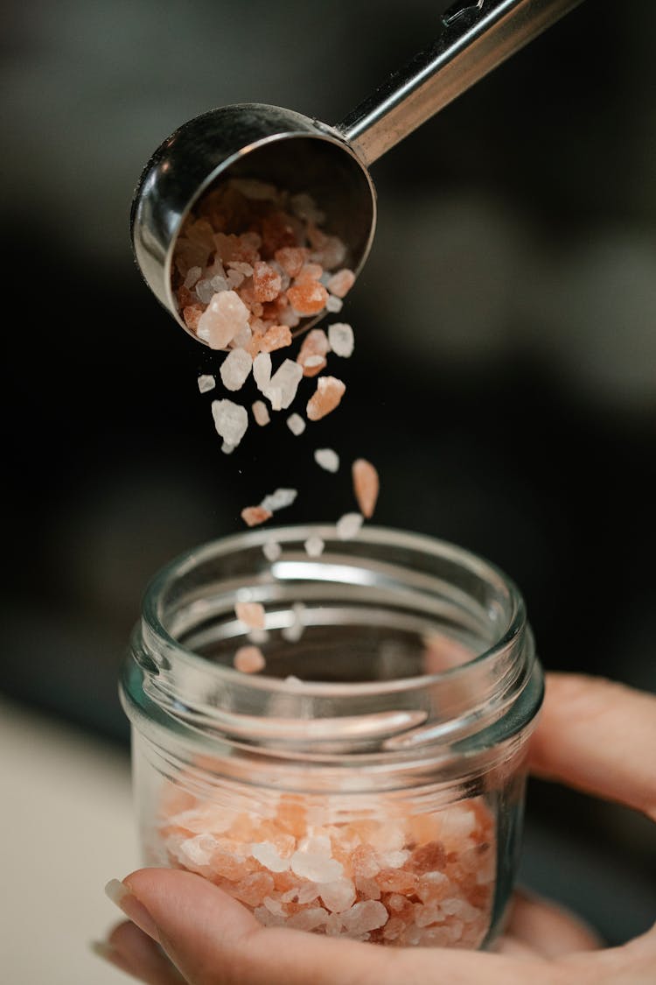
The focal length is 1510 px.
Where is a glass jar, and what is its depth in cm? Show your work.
Location: (337, 733)
Edges: (174, 561), (505, 907)
Apparent size = √((505 − 174)² + (907 − 561)²) = 479 px
Real size ≈ 7.4 cm
Distance from the camera = focal length × real size ÷ apparent size = 1510 × 7.4 ÷ 479 = 23.3 cm
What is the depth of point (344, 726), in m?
0.224
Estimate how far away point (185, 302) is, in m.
0.228
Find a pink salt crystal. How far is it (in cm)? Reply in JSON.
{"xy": [222, 320], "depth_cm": 22.7}
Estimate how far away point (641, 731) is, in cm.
26.2
